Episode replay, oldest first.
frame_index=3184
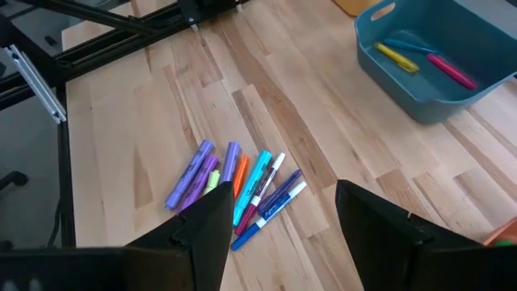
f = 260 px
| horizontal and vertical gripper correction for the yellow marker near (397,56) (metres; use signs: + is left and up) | -0.217, 0.043 |
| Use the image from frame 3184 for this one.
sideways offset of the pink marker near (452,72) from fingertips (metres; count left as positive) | -0.291 |
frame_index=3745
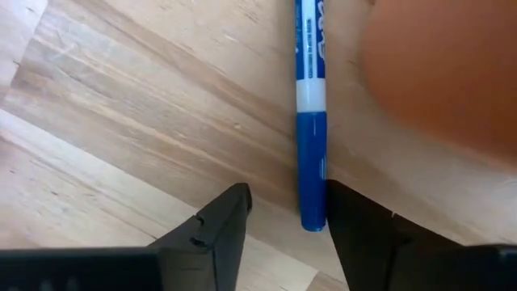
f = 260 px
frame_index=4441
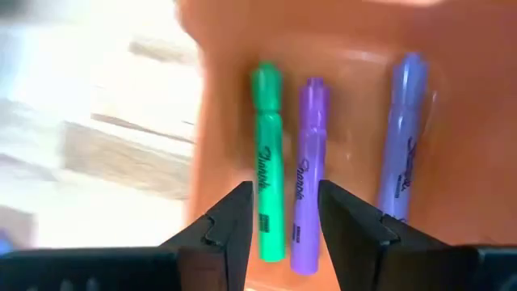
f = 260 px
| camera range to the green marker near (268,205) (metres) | 0.157 |
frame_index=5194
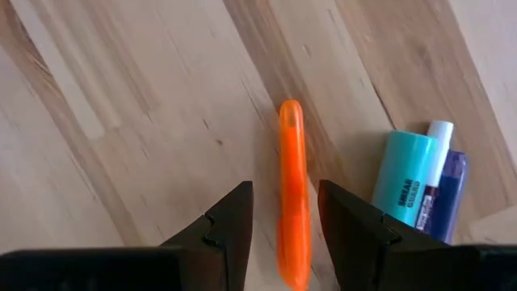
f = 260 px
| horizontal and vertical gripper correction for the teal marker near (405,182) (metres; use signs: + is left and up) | -0.048, 0.004 |
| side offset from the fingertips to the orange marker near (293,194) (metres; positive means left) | -0.003 |
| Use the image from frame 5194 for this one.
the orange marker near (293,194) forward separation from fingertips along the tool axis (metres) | 0.007 |
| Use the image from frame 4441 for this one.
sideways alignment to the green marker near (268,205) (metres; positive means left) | 0.008 |
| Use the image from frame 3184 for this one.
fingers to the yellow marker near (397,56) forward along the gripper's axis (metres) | 0.372 |
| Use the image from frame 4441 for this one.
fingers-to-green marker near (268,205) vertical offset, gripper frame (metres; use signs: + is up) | -0.033 |
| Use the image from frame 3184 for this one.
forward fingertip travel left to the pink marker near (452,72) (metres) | 0.333 |
